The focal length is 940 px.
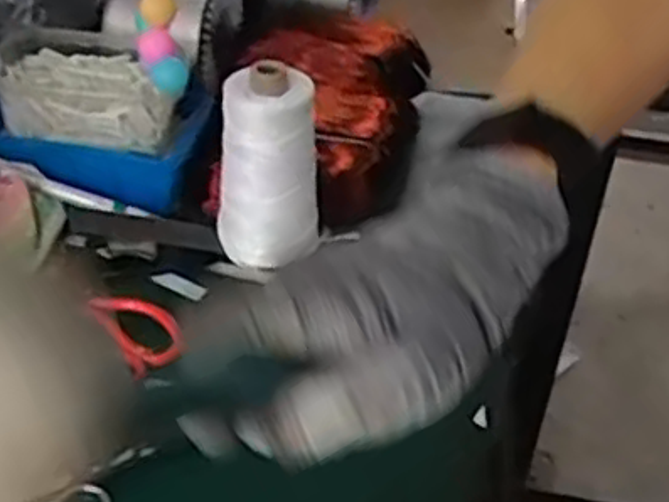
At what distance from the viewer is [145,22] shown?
31.85 inches

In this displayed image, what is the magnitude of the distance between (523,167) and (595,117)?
45 millimetres

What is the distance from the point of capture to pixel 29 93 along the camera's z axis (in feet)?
2.62

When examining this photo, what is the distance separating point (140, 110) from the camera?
83.2 centimetres

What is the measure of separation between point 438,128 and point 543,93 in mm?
757

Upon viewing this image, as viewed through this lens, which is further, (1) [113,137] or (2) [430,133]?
(2) [430,133]

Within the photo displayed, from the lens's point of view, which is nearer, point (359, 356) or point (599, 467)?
point (359, 356)

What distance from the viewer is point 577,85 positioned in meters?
0.36

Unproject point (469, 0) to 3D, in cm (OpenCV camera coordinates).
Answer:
(22.0, -40.8, 155.3)

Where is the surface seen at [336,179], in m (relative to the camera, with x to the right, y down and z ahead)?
(0.001, -0.065, 0.854)

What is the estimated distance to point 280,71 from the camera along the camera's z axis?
2.390ft

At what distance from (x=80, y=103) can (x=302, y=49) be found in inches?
11.51

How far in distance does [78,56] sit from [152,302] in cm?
27.0

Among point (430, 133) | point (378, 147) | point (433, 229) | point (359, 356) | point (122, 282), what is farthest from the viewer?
point (430, 133)

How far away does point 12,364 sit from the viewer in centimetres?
14.4

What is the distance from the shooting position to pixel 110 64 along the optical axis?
0.86 meters

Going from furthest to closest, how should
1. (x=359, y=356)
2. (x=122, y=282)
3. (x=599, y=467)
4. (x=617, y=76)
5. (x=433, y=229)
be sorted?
(x=599, y=467)
(x=122, y=282)
(x=617, y=76)
(x=433, y=229)
(x=359, y=356)

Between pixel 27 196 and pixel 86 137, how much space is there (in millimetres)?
76

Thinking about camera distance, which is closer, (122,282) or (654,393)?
(122,282)

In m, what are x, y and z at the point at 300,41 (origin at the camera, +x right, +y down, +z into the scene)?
(-0.037, -0.228, 1.033)

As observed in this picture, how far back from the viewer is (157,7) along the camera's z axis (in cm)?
80.4

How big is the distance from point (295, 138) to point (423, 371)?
0.48 m

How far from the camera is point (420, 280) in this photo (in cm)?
29.4
